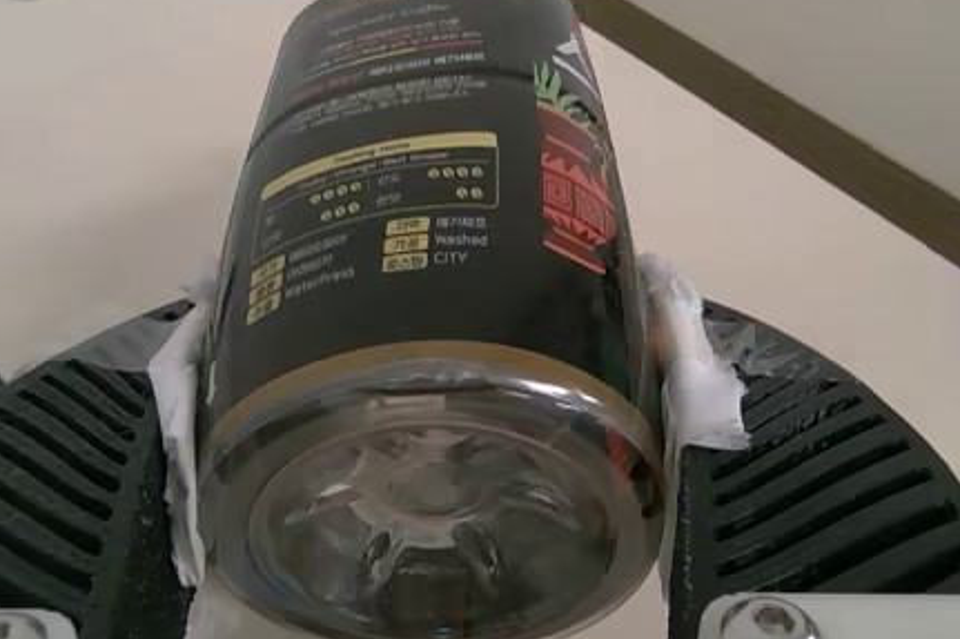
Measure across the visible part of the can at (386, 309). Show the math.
Physical span ≈ 5.4 cm
Edge pixels: (211, 318), (643, 298)
Span in pixels = √((643 − 211)² + (318 − 298)²) = 432 px
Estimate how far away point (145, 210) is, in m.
0.27
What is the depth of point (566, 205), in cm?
11.0
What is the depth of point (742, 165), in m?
0.35
